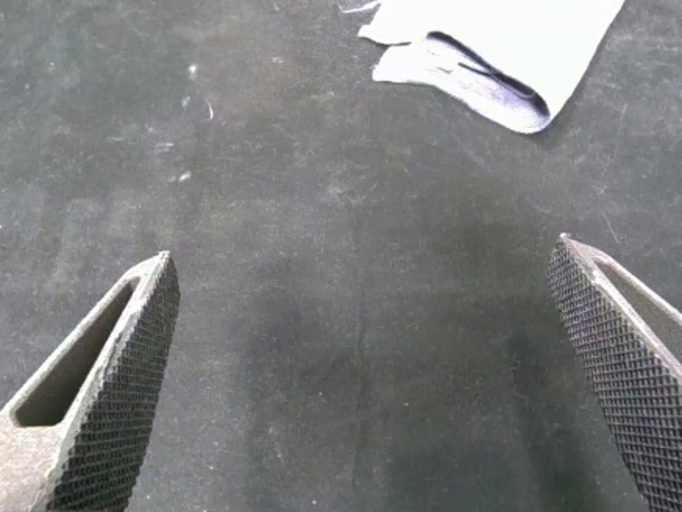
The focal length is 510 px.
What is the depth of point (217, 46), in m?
0.25
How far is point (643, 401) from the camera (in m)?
0.09
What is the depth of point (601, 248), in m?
0.21
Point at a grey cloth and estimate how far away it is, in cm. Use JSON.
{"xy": [504, 55], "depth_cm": 24.1}
